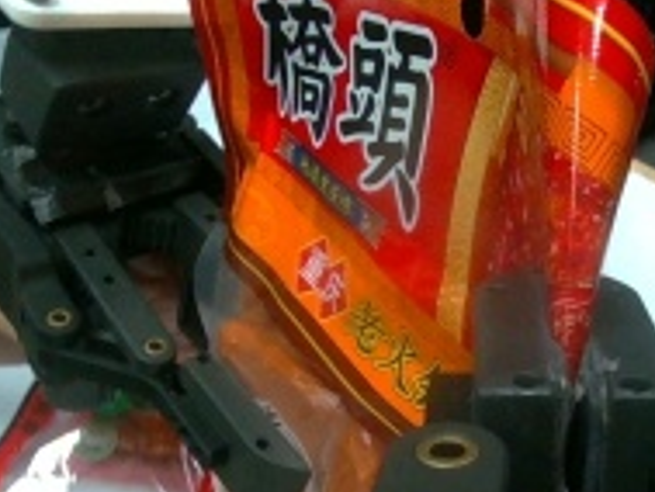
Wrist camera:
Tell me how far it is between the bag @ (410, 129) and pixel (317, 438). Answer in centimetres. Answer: Estimated: 7.6 centimetres.
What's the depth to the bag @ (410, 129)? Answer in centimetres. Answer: I'd estimate 12.3 centimetres.
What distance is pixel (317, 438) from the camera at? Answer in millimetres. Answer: About 166 millimetres from the camera.
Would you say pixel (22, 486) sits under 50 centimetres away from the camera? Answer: Yes
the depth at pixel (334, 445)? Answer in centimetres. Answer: Estimated at 16.2 centimetres.
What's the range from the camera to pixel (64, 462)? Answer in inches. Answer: It's 13.3 inches away.
